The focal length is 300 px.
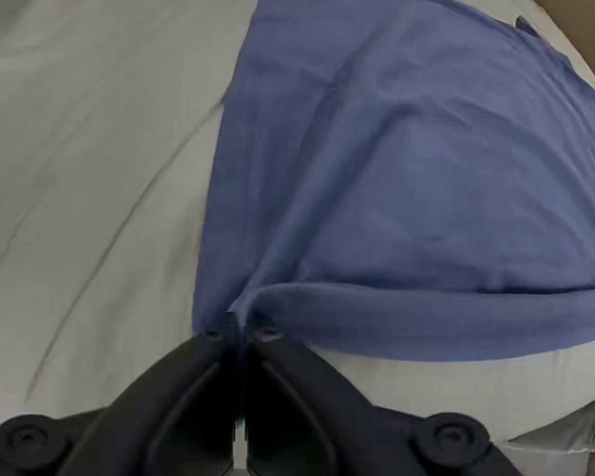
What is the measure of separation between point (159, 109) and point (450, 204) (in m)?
0.19

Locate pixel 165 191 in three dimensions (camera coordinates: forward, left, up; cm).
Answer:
(14.3, 6.7, 2.3)

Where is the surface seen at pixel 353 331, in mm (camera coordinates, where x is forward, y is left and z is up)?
(151, -29, -48)

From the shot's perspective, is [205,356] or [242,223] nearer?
[205,356]

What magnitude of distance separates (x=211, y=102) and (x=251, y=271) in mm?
106

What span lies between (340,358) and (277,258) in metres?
0.06

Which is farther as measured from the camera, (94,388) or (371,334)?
(371,334)

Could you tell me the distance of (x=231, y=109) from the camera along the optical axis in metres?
0.17

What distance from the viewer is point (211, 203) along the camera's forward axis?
0.497 feet

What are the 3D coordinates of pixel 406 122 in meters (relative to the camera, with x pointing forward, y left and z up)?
(0.199, -0.080, 0.078)

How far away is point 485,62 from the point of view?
0.26 metres

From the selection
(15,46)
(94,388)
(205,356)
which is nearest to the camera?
(205,356)

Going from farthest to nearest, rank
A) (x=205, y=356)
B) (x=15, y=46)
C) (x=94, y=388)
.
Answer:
(x=15, y=46)
(x=94, y=388)
(x=205, y=356)

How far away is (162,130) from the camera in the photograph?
0.505ft

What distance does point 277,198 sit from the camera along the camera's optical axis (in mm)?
165

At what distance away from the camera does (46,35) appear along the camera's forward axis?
0.16 m

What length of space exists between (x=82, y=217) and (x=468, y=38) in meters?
0.41

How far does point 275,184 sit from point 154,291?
0.282 ft

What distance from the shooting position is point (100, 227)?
12.6 cm

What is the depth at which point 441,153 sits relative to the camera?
7.72 inches

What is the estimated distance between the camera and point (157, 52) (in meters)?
0.18

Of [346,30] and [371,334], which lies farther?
[346,30]

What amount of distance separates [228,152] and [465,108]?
0.656 ft
